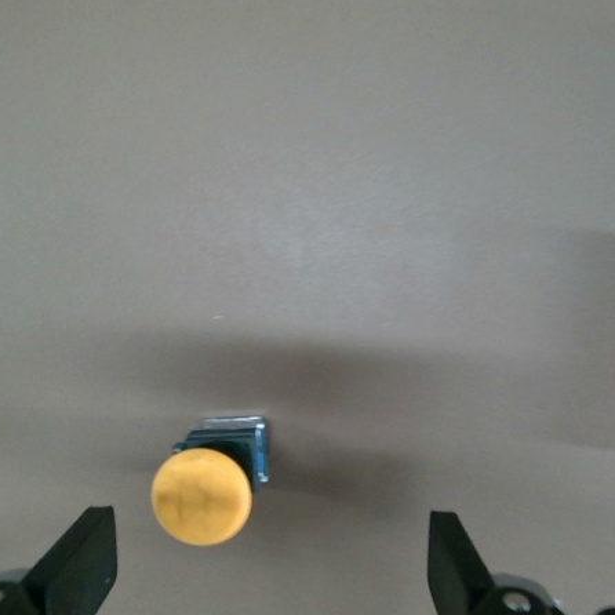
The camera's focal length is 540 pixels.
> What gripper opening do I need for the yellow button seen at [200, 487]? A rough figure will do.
0.04 m
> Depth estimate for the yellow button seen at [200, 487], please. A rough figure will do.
0.21 m
